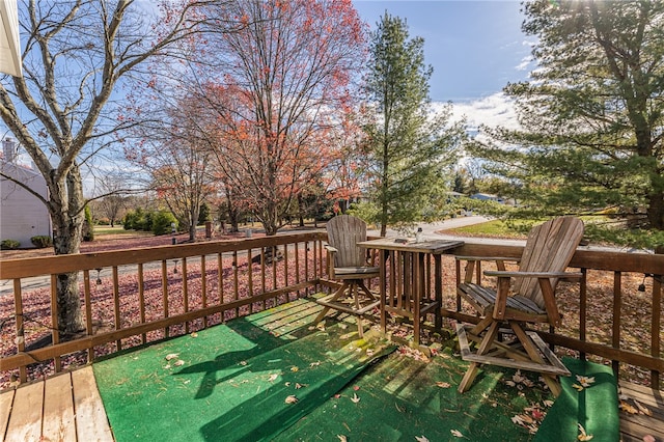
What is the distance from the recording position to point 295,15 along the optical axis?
17.8ft

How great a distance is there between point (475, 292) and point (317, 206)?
18.2 ft

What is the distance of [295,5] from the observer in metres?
5.35

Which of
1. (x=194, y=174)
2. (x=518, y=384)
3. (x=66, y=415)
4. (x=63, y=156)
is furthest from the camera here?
(x=194, y=174)

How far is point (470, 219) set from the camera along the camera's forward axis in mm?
26234

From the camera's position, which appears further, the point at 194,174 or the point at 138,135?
the point at 194,174

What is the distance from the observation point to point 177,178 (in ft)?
26.4

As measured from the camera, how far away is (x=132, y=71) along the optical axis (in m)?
4.02

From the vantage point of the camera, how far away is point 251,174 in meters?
5.61

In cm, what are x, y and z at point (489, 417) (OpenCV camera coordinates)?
(95, 119, 173)

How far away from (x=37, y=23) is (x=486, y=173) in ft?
24.2

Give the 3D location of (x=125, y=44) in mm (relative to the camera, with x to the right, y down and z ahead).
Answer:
(-2776, -2373, 3834)

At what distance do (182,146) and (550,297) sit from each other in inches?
273

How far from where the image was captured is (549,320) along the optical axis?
1.85 meters

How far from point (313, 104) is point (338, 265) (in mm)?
3865

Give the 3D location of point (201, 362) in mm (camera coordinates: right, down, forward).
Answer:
(-1093, 1188, 2398)

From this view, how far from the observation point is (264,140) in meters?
5.52

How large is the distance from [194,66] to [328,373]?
5.32 m

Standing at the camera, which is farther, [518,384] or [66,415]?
[518,384]

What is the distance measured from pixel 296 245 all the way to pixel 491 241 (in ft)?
36.9

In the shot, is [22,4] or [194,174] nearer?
[22,4]

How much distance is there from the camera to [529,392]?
77.0 inches

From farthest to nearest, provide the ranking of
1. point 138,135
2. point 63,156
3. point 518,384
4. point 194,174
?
1. point 194,174
2. point 138,135
3. point 63,156
4. point 518,384
